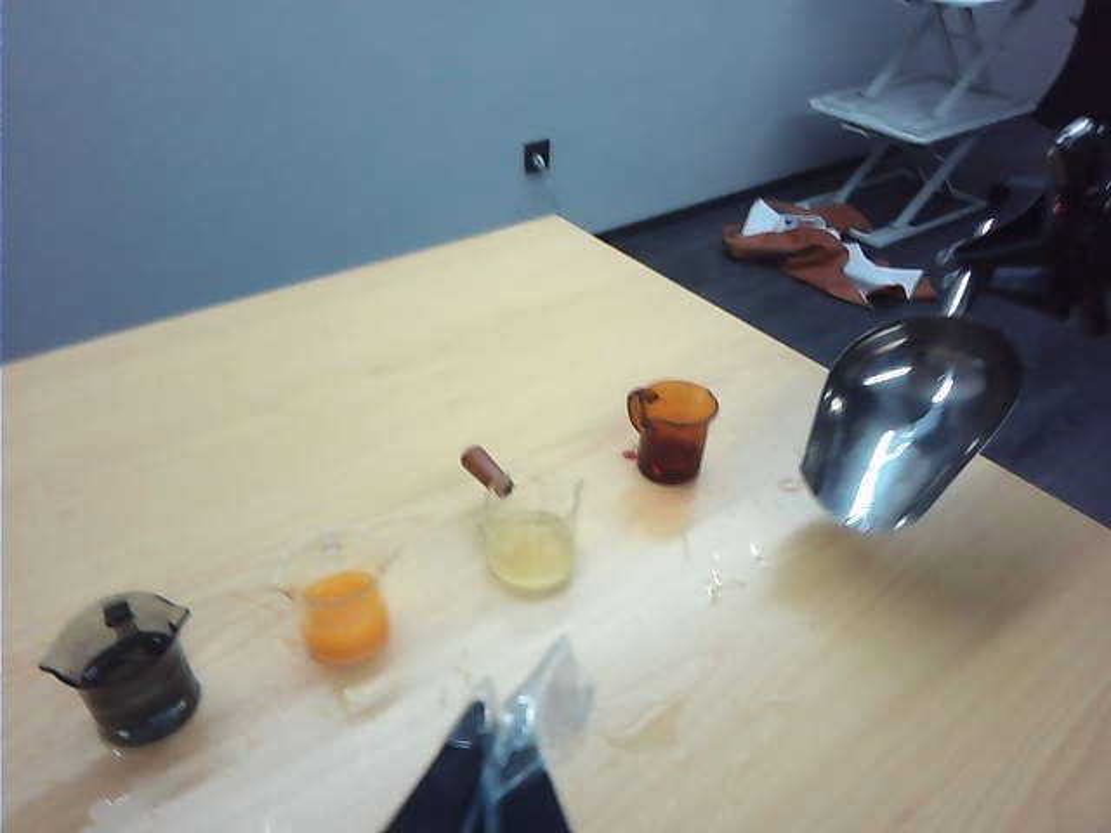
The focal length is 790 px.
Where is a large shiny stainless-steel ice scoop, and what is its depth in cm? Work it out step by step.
Pixel: (920, 391)
Edges: (821, 503), (978, 324)
Apparent span = sqrt((978 - 821)^2 + (503 - 324)^2) = 238 px
Actual span: about 14.9 cm
Distance from the camera = focal length * actual span / apparent span = 790 * 14.9 / 238 = 49.5 cm
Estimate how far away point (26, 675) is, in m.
0.45
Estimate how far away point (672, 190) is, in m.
2.77
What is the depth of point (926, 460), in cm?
48.6
